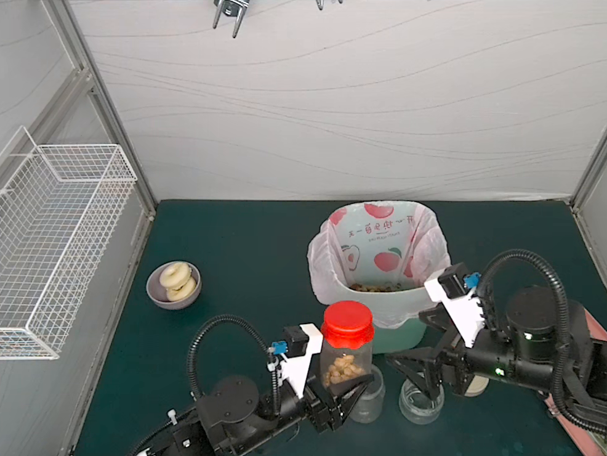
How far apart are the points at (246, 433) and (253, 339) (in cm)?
11.0
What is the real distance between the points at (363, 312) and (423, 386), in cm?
12.8
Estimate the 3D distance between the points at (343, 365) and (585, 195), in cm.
91.9
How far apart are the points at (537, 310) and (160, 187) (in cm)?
106.1
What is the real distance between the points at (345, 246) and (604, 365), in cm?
52.9
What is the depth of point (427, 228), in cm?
85.3
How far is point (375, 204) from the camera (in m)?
0.881
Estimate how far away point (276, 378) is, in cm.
56.0
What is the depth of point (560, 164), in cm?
118.6
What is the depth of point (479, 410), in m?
0.877
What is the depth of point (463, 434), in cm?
86.6
